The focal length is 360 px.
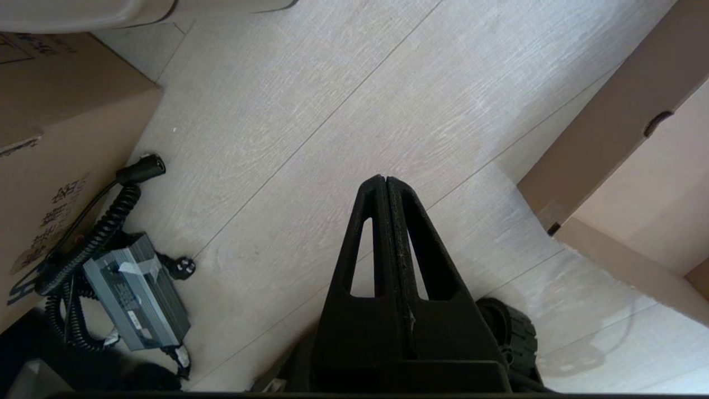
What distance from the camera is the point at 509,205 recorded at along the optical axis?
54.8 cm

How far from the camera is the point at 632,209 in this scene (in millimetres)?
521

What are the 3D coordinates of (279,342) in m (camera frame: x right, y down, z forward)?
(-0.158, 0.295, 0.743)

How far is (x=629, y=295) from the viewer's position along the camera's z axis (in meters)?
0.606

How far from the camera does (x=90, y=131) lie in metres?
0.407

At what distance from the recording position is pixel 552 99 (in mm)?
471

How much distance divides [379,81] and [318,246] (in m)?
0.290

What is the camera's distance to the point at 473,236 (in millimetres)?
580

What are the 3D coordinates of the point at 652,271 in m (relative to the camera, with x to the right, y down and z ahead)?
(0.424, 0.103, 0.513)

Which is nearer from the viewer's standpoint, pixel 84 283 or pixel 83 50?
pixel 83 50

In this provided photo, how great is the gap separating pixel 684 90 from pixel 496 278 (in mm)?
367

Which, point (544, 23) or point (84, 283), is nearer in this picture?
point (544, 23)

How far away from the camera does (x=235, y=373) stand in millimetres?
803

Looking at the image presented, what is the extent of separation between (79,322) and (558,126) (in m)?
0.821

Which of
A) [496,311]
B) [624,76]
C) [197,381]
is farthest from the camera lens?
[197,381]

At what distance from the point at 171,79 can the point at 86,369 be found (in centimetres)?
63.8

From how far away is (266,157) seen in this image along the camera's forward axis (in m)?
0.555

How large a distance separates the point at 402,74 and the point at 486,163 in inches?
6.88

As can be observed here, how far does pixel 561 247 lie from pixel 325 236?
1.242 feet

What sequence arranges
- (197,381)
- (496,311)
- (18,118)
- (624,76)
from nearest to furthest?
(18,118)
(624,76)
(496,311)
(197,381)

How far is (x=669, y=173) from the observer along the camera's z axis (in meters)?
0.493

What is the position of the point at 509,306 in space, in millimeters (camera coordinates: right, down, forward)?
(256, 177, 600)

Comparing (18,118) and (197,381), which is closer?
(18,118)
